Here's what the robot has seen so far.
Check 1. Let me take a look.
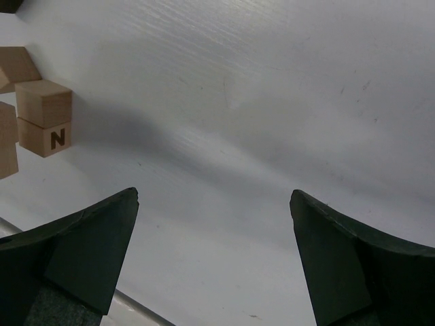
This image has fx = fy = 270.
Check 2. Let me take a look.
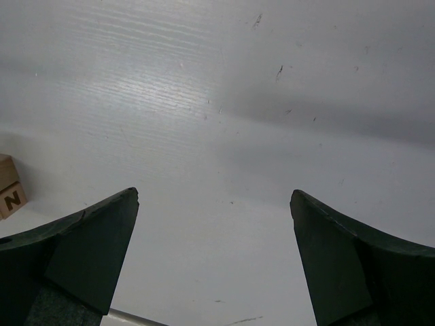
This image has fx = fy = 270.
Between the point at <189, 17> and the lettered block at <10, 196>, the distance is 0.268 m.
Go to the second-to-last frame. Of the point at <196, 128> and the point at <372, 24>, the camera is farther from the point at <196, 128>.
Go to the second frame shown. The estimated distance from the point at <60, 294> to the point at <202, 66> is 0.161 m.
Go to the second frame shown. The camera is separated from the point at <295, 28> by 0.170 m.
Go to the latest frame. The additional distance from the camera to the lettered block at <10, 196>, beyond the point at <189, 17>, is 0.105 m.
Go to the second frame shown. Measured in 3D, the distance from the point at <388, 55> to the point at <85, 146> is 0.255 m.
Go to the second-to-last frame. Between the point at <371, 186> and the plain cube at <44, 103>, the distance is 0.257 m.
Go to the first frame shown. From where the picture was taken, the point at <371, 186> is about 0.186 m away.
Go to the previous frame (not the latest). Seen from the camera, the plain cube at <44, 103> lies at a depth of 0.213 m.
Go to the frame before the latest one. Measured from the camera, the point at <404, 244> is 0.076 m away.
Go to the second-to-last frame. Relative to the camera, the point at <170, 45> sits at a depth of 0.191 m.
